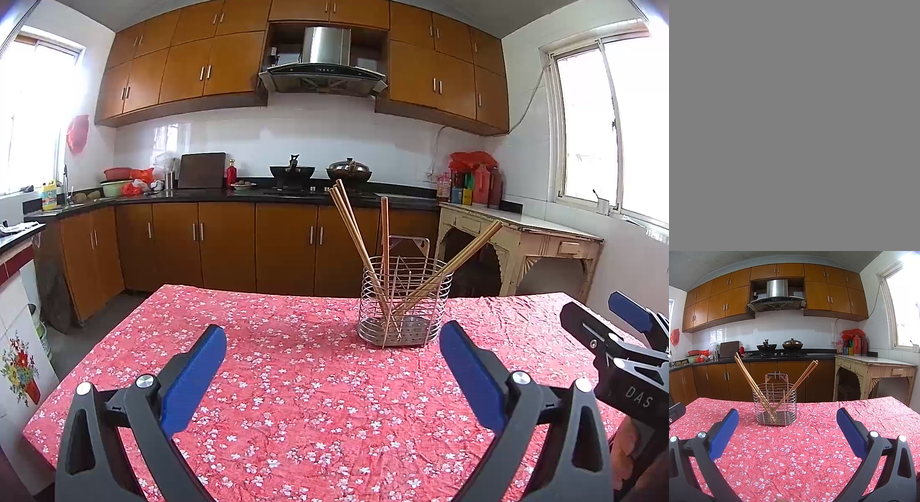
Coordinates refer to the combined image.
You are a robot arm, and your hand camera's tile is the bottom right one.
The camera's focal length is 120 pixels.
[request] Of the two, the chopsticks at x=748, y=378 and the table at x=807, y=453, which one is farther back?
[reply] the chopsticks
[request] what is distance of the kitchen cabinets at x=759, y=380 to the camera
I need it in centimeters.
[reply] 157.6cm
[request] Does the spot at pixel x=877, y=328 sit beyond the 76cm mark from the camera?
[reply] yes
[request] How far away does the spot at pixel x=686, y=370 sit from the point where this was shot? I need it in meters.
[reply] 1.338m
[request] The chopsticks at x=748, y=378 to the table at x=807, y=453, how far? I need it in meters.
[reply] 0.298m
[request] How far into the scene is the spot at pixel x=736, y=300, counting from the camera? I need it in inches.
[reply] 57.6in
